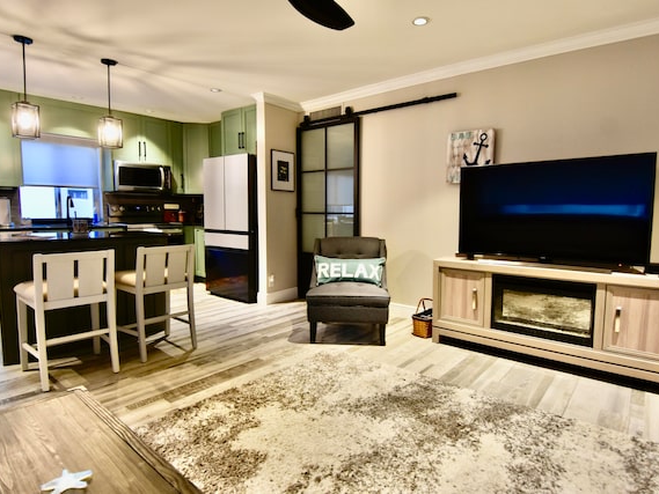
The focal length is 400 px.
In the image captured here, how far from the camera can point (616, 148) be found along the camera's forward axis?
116 inches

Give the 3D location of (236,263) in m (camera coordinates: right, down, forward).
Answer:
(-1.17, 0.21, 5.05)

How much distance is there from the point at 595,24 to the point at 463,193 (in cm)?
151

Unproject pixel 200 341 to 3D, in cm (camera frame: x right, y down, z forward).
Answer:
(-112, 83, 351)

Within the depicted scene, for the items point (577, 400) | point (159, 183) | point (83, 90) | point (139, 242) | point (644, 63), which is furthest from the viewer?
point (159, 183)

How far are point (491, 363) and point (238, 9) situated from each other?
314 cm

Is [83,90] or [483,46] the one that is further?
[83,90]

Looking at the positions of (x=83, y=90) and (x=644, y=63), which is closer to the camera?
(x=644, y=63)

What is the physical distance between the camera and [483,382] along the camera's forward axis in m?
2.67

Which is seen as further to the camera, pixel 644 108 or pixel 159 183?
pixel 159 183

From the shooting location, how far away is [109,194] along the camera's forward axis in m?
5.81

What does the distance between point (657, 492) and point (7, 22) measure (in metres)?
4.74

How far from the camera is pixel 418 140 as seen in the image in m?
4.07

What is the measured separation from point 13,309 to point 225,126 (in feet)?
11.1

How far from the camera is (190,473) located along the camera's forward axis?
5.72 feet

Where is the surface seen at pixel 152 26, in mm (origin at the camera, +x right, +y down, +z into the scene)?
(-1318, -1649, 2998)

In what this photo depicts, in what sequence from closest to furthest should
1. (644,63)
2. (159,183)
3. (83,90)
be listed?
(644,63) < (83,90) < (159,183)

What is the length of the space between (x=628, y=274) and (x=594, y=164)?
798 mm

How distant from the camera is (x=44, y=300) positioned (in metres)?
2.61

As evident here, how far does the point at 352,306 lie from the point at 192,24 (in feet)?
8.15

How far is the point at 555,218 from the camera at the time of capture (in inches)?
117

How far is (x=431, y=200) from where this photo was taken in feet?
13.1

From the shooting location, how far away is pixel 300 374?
2.79 metres
